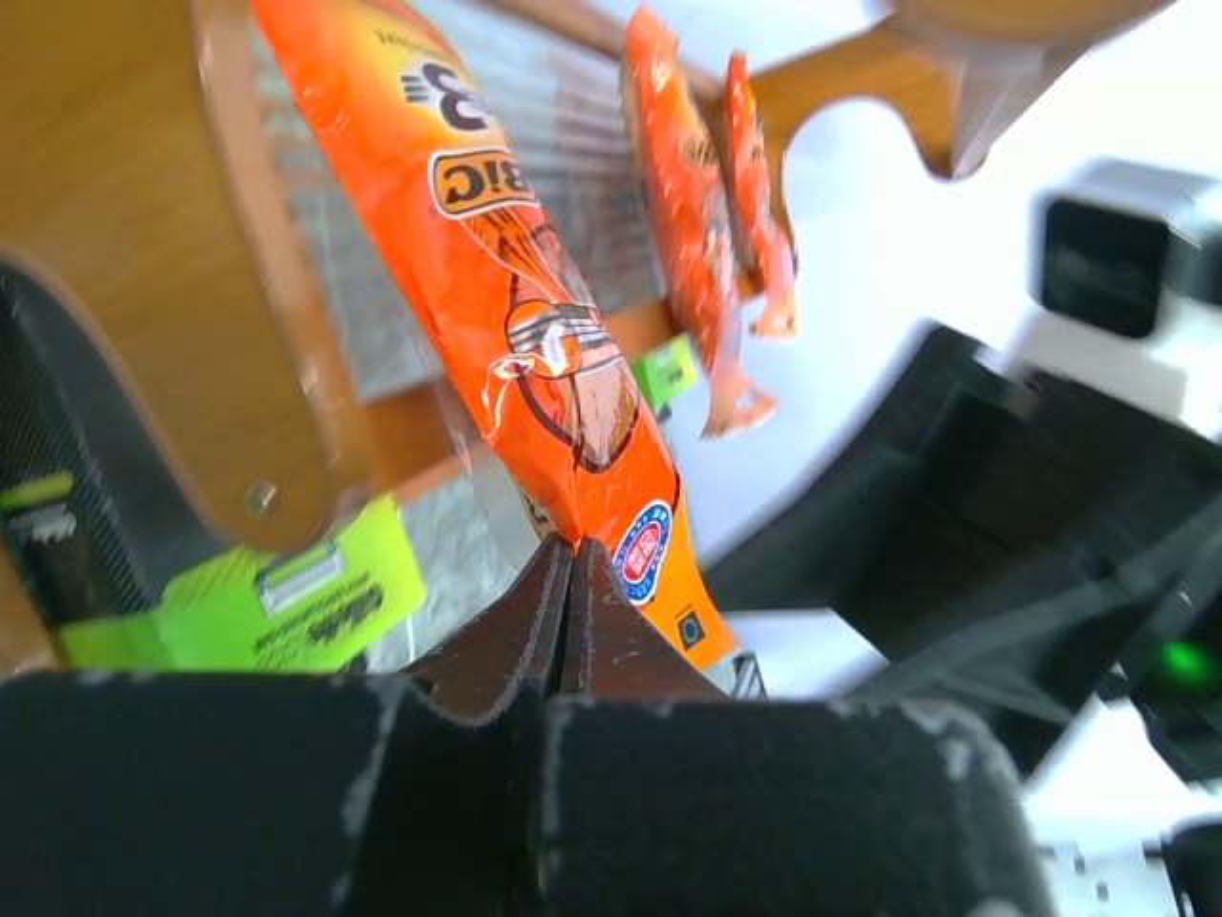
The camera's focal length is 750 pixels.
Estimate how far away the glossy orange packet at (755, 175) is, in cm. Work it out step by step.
Actual size ≈ 17.8 cm
Edge pixels: (738, 52), (778, 337)
Size in the image = √((778 - 738)² + (337 - 52)²) = 288 px
Distance from the camera = focal length × actual size / size in the image = 750 × 17.8 / 288 = 46.4 cm
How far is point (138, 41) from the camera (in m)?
0.117
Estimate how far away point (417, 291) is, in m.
0.131
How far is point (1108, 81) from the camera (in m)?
0.566
